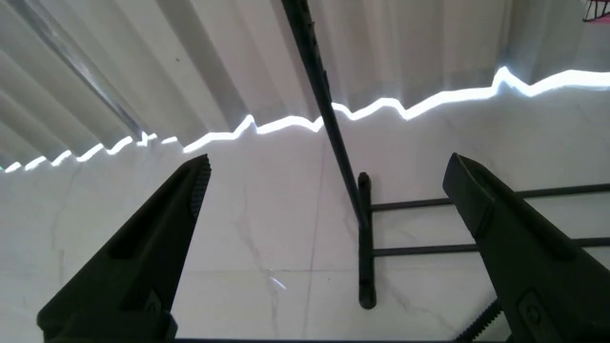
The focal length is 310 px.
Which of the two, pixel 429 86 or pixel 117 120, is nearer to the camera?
pixel 429 86

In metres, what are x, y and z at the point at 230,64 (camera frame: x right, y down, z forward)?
(-0.233, -0.374, 1.070)

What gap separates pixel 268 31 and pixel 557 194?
3.004 feet

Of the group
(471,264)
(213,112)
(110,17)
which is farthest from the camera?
(213,112)

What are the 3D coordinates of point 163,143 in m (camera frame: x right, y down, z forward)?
(-0.609, -0.134, 1.411)

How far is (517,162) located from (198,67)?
3.449 ft

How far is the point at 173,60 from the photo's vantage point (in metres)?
1.072

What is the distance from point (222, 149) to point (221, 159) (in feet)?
0.179

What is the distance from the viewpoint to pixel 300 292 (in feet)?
2.706

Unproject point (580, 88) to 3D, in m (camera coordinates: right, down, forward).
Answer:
(0.865, -0.260, 0.934)

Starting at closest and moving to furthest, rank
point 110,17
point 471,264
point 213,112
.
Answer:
point 471,264 → point 110,17 → point 213,112

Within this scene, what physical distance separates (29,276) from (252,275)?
0.891 m

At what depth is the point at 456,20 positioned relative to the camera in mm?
847

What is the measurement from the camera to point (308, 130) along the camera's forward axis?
46.14 inches

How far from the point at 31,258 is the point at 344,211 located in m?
1.211

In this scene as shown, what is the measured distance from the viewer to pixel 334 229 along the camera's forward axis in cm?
90.6

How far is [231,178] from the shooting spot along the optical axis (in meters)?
1.150

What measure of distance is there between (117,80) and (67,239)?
2.128ft

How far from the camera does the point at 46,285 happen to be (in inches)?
42.89

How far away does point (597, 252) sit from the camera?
0.679 meters

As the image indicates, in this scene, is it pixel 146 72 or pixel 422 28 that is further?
pixel 146 72

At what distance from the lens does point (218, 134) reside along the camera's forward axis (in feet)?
4.249

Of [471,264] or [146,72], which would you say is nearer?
[471,264]
